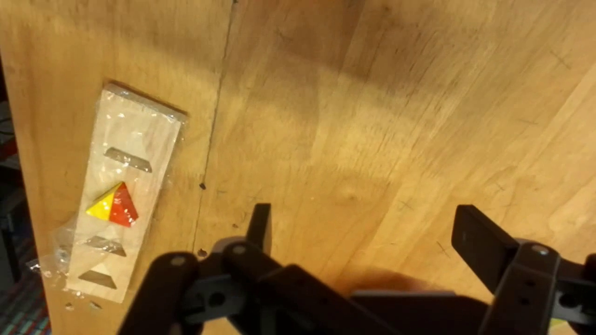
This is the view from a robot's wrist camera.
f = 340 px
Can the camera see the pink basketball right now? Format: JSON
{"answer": false}
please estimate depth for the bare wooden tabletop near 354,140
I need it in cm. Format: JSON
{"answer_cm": 25.2}
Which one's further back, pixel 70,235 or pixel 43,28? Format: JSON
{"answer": "pixel 70,235"}
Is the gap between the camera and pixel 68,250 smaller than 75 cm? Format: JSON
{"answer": true}
